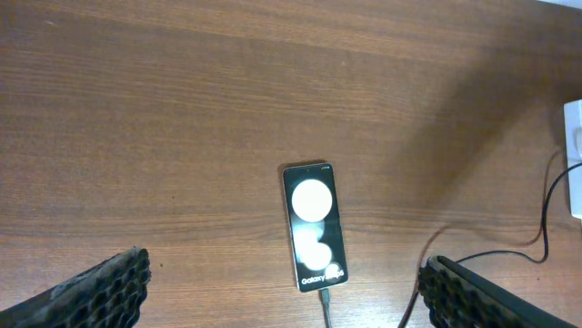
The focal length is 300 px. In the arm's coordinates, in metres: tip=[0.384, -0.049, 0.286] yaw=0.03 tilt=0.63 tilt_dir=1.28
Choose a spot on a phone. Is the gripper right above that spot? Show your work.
Phone: pixel (307, 179)
Spot straight below the gripper: (238, 220)
Gap right in the picture ≈ 0.090 m
Gap up in the picture ≈ 0.056 m
Picture right, in the arm's axes = (cos(yaw), sin(yaw)) = (cos(0.03), sin(0.03)) = (1.000, 0.030)
Picture up, in the arm's axes = (-sin(yaw), cos(yaw)) = (-0.030, 1.000)
Move = gap right × picture right + gap up × picture up = 0.090 × (1.000, 0.030) + 0.056 × (-0.030, 1.000) = (0.088, 0.059) m
Goal = tip + move = (0.384, -0.049) + (0.088, 0.059) = (0.472, 0.010) m
Length of the move = √(0.088² + 0.059²) = 0.106 m
Lined up (within 0.02 m)? 0.106 ≥ 0.02, so no
